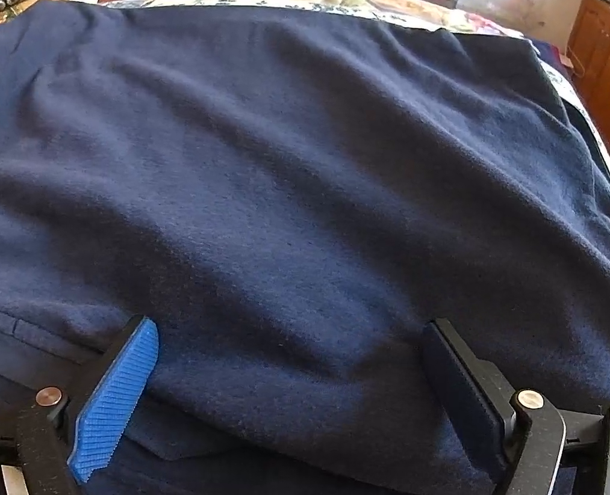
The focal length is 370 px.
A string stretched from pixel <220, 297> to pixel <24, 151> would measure 14.6cm.
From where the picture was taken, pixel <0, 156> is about 15.0cm away.
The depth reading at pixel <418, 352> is 11.0cm.
